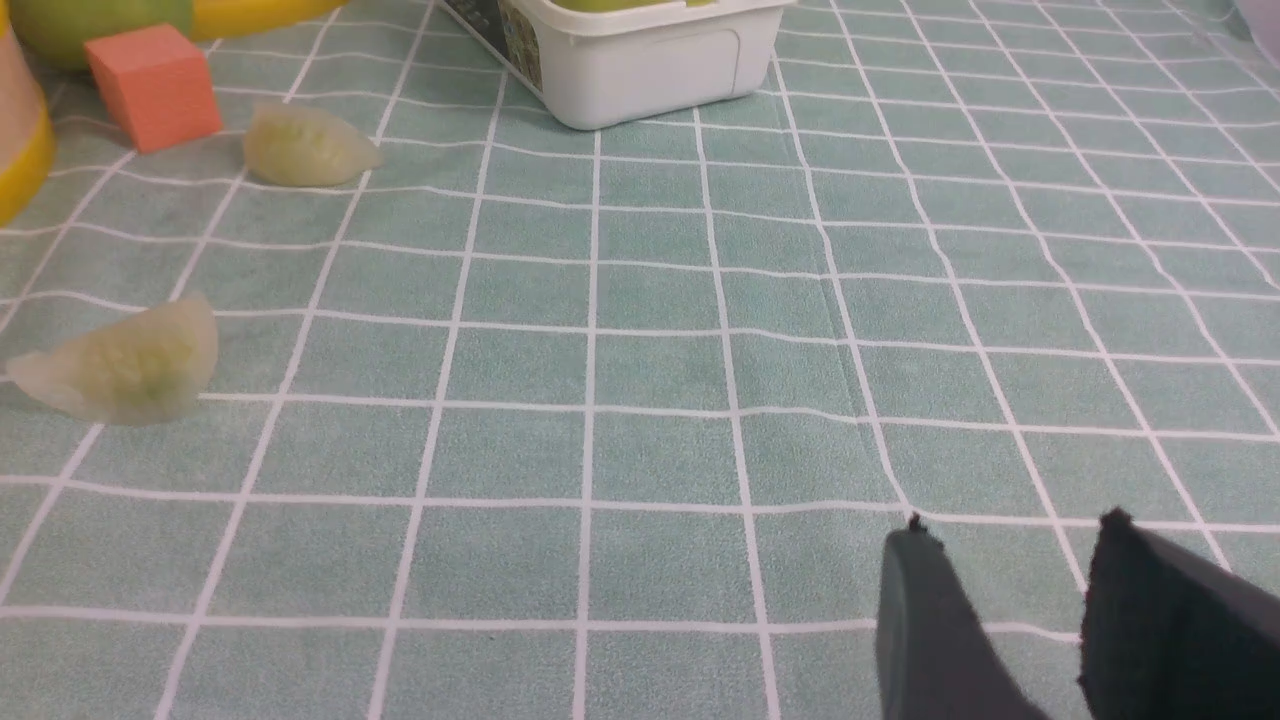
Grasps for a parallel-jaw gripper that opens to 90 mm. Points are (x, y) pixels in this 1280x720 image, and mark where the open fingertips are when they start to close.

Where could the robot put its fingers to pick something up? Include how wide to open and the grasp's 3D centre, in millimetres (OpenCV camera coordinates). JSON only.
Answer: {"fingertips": [[228, 174], [364, 116]], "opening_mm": 69, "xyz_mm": [-154, -100, 391]}

